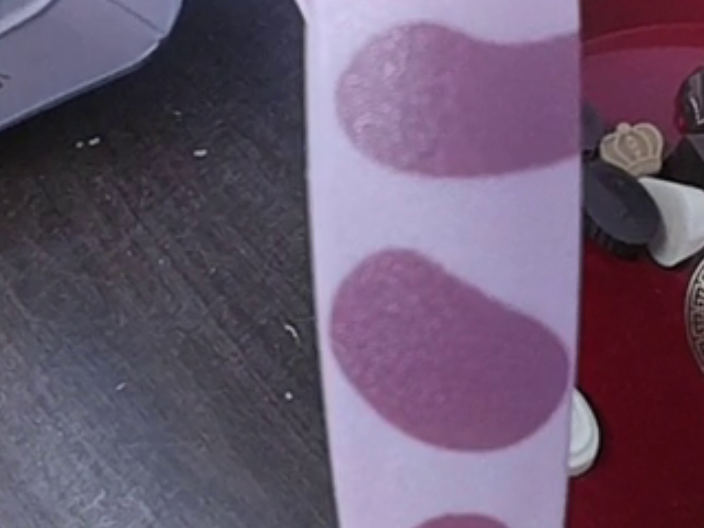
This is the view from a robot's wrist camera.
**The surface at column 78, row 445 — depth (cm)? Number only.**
25.7

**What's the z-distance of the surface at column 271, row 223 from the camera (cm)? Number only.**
28.3

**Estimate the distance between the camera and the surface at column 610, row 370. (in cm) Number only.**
24.4

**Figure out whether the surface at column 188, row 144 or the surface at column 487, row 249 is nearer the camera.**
surface at column 487, row 249

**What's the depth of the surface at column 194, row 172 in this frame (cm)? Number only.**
29.5

